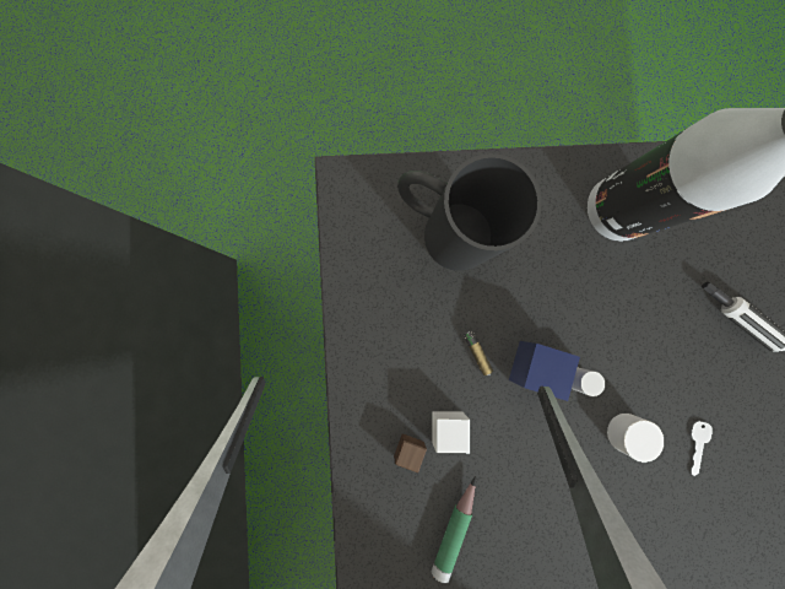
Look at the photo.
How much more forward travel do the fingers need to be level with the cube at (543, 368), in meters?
0.144
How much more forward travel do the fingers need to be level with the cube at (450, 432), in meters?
0.111
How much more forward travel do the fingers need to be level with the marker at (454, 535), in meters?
0.061
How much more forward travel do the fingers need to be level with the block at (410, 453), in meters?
0.101
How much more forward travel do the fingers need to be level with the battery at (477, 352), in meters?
0.171
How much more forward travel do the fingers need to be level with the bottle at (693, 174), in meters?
0.171
